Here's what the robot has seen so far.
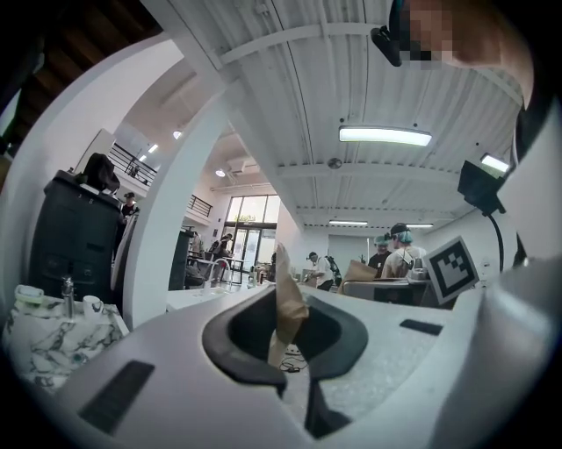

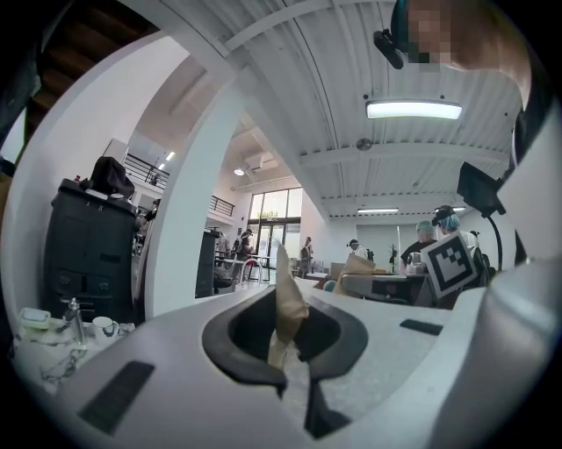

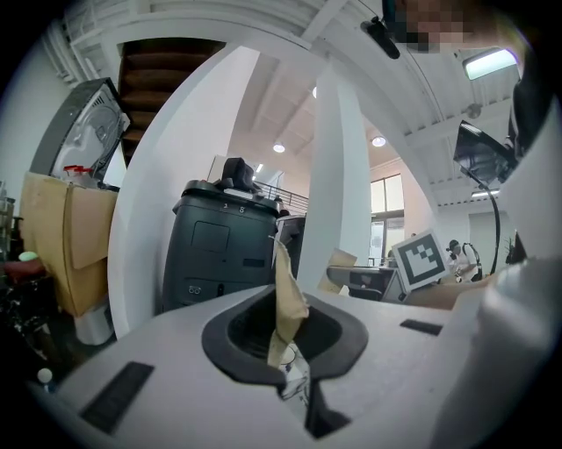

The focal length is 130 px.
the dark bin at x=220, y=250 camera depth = 55 centimetres
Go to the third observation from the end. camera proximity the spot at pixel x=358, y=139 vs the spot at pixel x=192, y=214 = the spot at pixel x=358, y=139
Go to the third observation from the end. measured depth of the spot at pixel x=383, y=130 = 107 centimetres
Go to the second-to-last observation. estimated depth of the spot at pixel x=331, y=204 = 368 centimetres
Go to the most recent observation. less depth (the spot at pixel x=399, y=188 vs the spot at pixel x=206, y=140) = the spot at pixel x=206, y=140
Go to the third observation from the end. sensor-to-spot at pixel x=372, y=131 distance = 113 centimetres
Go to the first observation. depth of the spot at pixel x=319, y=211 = 391 centimetres
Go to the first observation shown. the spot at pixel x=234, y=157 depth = 549 centimetres
